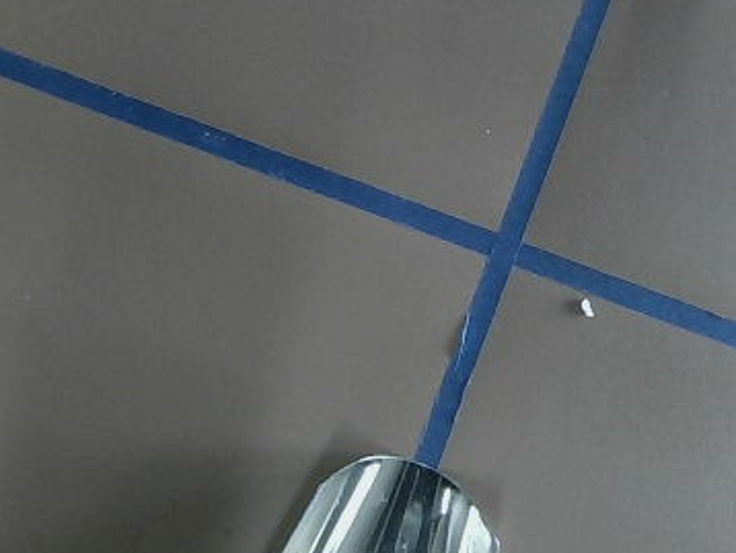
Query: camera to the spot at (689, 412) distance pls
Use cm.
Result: ~36.8 cm
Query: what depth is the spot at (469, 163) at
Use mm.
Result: ~366 mm
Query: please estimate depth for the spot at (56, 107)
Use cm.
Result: ~36.6 cm
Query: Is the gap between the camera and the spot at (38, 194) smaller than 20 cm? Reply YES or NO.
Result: NO
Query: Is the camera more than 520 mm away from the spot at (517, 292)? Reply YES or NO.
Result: NO
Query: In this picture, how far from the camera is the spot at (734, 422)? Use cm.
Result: ~36.8 cm
